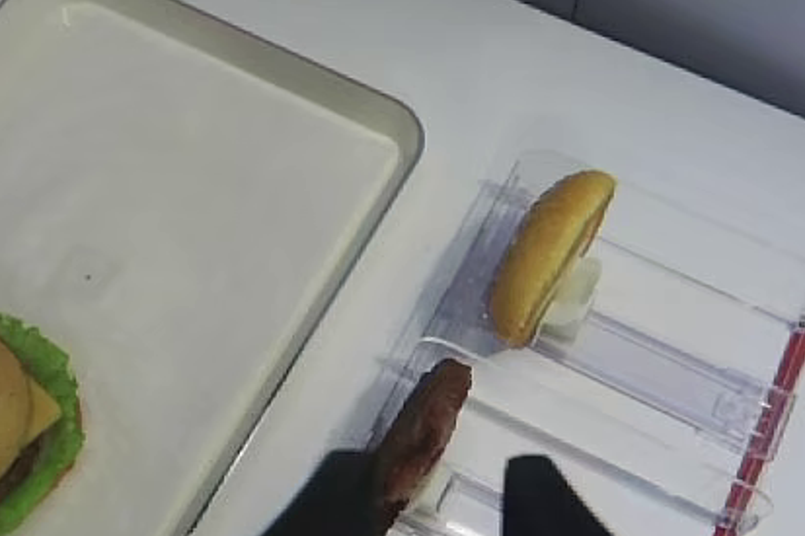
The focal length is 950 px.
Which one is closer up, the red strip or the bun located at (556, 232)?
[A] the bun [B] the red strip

A

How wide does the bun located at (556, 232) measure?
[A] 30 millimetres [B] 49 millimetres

A

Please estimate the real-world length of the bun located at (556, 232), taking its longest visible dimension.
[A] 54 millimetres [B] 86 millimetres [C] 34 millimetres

B

